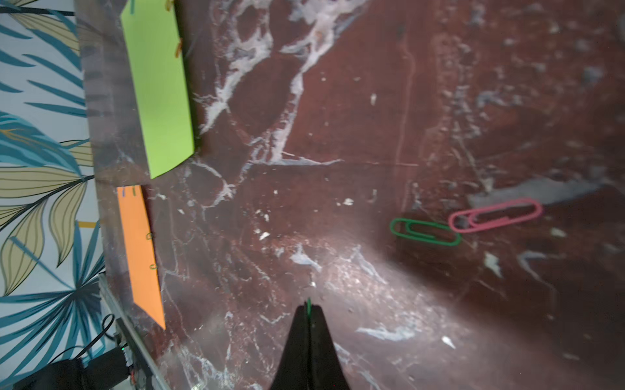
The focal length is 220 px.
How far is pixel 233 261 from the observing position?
20.1cm

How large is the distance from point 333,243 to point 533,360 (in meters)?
0.09

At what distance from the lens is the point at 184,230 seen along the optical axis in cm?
25.6

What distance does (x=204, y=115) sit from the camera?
20.3 centimetres

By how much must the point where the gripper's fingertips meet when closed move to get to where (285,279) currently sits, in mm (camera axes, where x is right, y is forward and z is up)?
(-16, 66, -9)

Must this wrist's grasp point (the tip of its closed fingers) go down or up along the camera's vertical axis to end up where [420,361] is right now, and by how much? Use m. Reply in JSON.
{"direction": "down", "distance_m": 0.028}

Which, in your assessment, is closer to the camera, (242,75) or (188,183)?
(242,75)

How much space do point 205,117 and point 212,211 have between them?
8.3 cm

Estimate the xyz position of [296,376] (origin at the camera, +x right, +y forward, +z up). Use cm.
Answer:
(-0.3, 6.1, -4.7)

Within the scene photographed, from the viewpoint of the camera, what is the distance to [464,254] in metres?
0.09

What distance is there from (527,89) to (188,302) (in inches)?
13.34

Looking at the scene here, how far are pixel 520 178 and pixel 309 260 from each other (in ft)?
0.36

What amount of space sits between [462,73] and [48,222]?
0.86 meters

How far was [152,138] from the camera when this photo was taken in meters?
0.28

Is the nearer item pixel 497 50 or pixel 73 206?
pixel 497 50

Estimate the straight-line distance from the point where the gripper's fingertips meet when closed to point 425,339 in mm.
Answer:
60

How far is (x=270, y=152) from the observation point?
15.6 centimetres

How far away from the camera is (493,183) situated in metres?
0.09

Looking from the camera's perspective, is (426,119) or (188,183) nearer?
(426,119)

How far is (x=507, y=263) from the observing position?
0.09 m

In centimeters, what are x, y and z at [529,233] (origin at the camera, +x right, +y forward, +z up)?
(8.1, 8.0, -1.4)

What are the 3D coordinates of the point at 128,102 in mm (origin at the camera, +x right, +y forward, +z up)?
(-266, 326, 124)

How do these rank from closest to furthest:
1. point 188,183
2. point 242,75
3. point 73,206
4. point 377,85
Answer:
point 377,85 → point 242,75 → point 188,183 → point 73,206

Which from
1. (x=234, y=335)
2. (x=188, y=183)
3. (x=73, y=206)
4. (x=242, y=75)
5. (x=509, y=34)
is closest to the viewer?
(x=509, y=34)

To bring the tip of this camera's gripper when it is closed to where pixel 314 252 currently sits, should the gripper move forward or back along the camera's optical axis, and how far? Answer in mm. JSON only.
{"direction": "forward", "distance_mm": 47}

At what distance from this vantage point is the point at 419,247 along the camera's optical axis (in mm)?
103

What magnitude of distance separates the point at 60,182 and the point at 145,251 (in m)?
0.44
